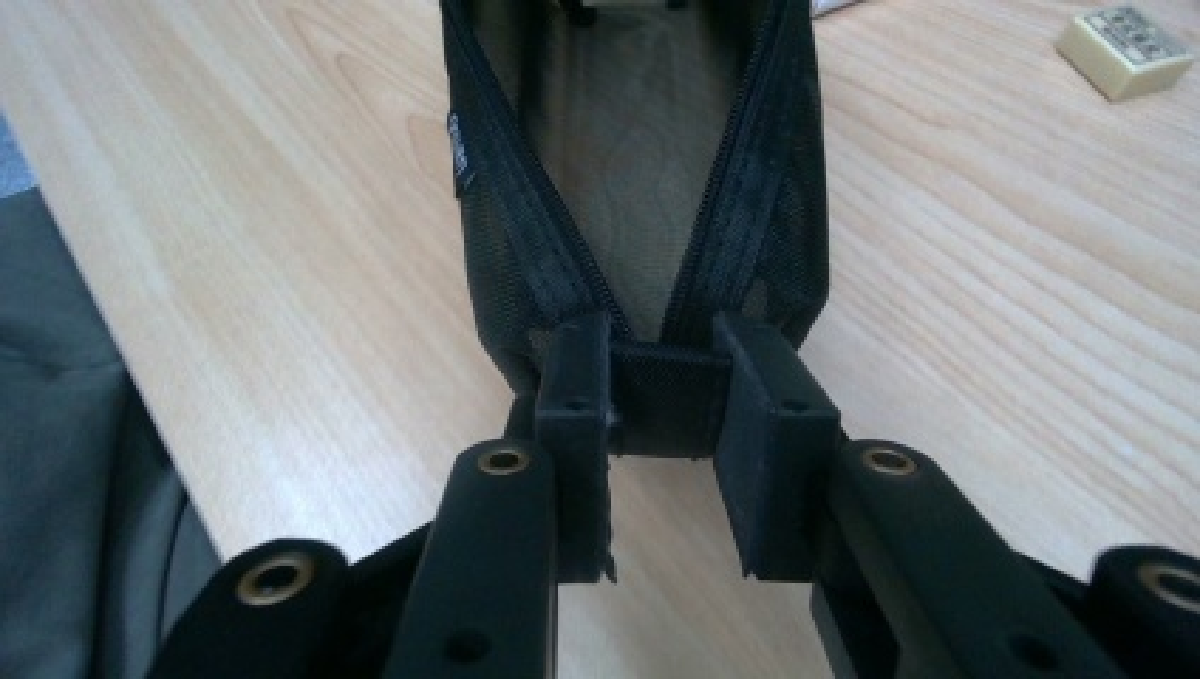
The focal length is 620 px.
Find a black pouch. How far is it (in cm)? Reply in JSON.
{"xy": [638, 159], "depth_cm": 21.7}
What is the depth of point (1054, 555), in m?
0.142
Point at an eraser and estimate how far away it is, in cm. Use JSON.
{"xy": [1113, 46], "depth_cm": 20.4}
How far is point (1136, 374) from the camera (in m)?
0.160
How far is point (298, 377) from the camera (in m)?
0.184
